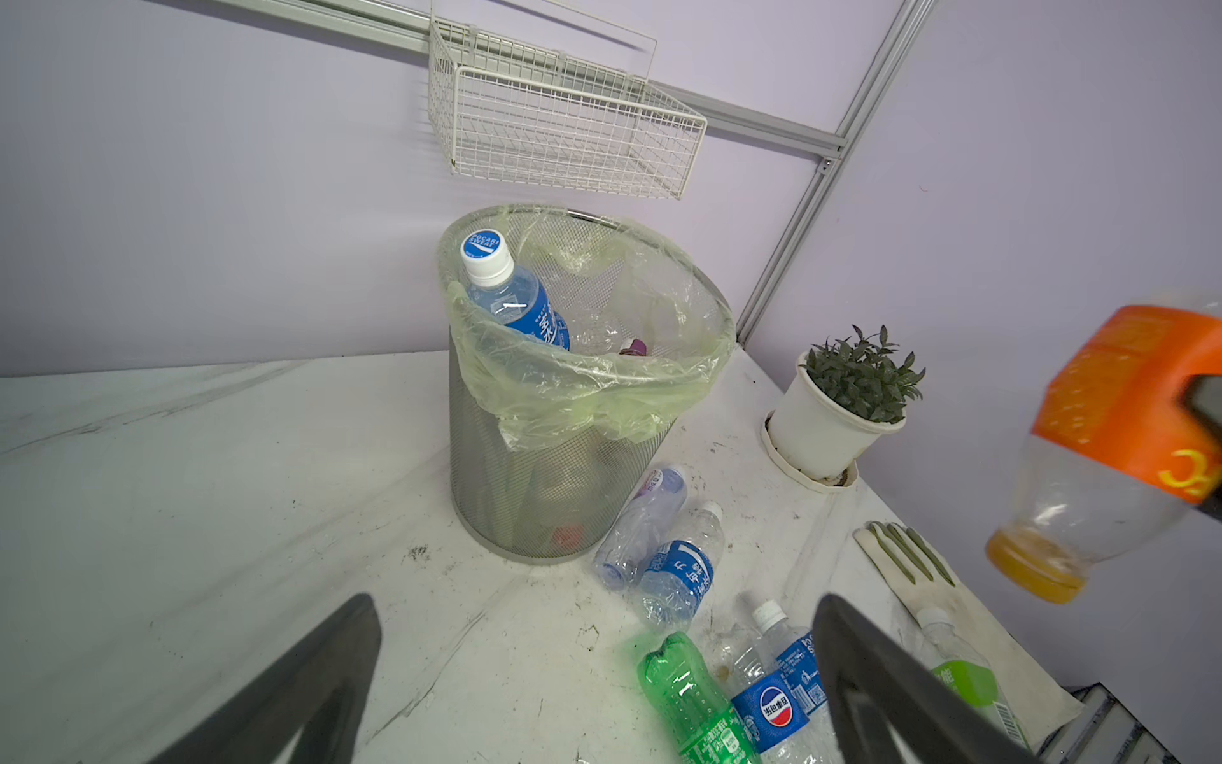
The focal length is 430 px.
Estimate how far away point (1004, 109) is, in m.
0.593
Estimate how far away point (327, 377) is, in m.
0.581
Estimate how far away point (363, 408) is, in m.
0.560
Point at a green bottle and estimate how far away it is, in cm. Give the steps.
Position in the image: (681, 688)
Endpoints: (667, 725), (723, 694)
Apparent size = √((723 − 667)² + (725 − 694)²) = 64 px
True size ≈ 5.6 cm
Distance = focal length × true size ÷ apparent size = 430 × 5.6 ÷ 64 = 37.6 cm
